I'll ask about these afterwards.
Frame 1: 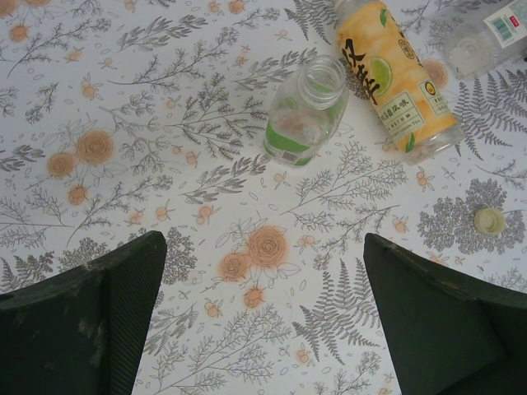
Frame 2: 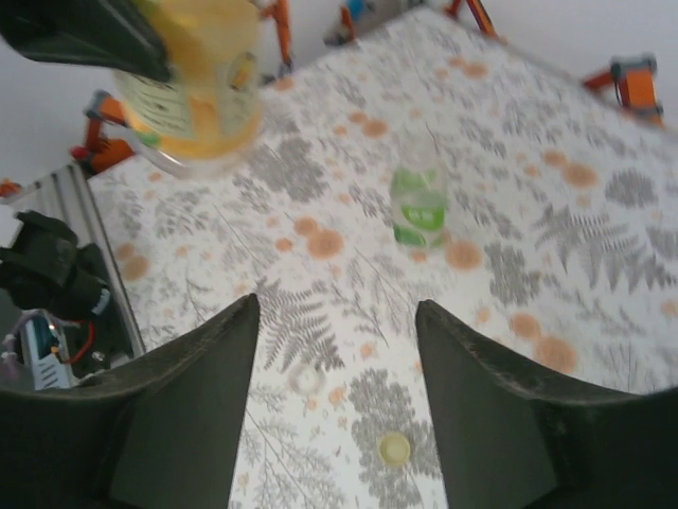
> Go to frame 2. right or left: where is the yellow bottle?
Left.
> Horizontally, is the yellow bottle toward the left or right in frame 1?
Right.
